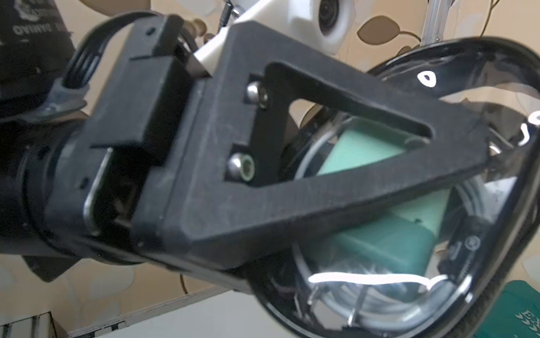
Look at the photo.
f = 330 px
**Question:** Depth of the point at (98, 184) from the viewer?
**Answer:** about 0.102 m

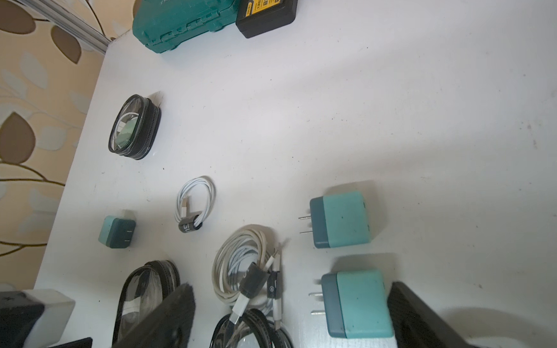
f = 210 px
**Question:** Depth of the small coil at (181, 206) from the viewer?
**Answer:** about 0.310 m

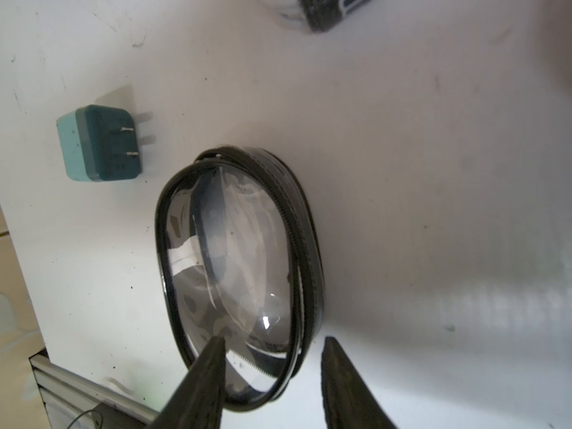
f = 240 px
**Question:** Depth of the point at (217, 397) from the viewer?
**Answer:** about 0.081 m

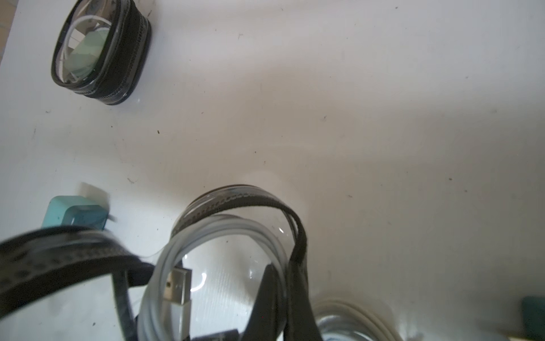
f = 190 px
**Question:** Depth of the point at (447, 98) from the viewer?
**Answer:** about 0.119 m

